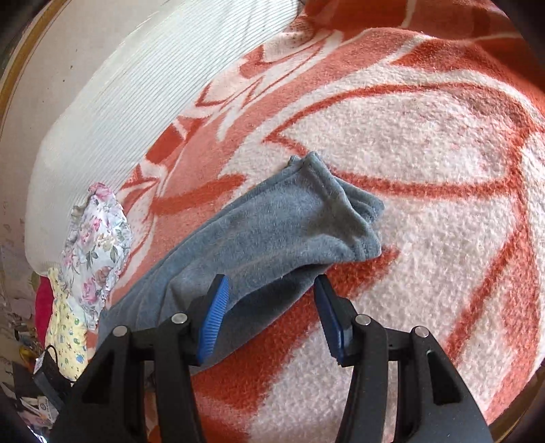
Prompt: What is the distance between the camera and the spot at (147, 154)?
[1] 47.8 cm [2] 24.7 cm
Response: 1

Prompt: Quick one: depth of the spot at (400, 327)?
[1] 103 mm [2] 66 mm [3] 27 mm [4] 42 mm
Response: 1

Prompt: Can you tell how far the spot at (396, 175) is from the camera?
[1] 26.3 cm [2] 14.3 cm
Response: 2

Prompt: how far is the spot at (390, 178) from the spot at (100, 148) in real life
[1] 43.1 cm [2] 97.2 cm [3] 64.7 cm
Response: 3

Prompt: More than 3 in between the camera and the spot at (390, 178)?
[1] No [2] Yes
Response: 2

